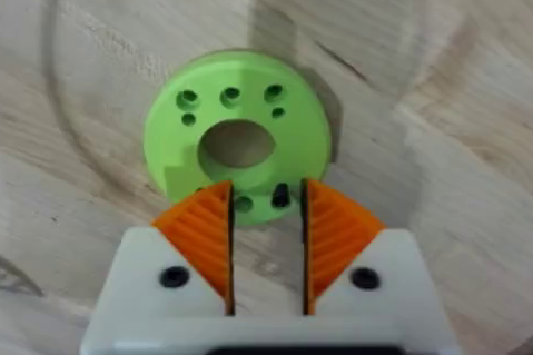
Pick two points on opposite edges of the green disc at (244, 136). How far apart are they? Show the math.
Real size ≈ 8.5 cm
Edge pixels: (153, 104), (327, 166)
Size in pixels = √((327 − 153)² + (166 − 104)²) = 185 px
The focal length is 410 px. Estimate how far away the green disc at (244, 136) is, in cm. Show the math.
Distance from the camera = focal length × real size / size in pixels = 410 × 8.5 / 185 = 18.8 cm
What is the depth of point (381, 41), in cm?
18.4
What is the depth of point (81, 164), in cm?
21.7
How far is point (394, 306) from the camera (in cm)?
10.7
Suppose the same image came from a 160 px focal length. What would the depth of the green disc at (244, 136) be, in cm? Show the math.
Distance from the camera = focal length × real size / size in pixels = 160 × 8.5 / 185 = 7.4 cm
